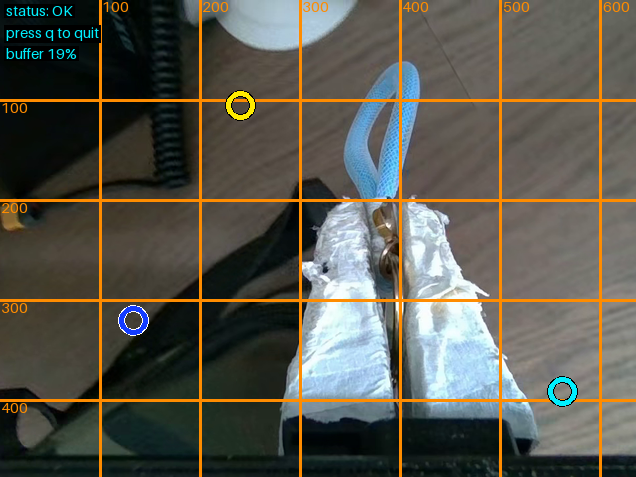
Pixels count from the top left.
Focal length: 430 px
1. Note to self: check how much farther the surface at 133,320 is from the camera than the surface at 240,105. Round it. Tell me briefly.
6 cm, approximately.
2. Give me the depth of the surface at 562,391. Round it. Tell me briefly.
26 cm.
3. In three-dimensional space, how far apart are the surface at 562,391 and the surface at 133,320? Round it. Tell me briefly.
About 33 cm apart.
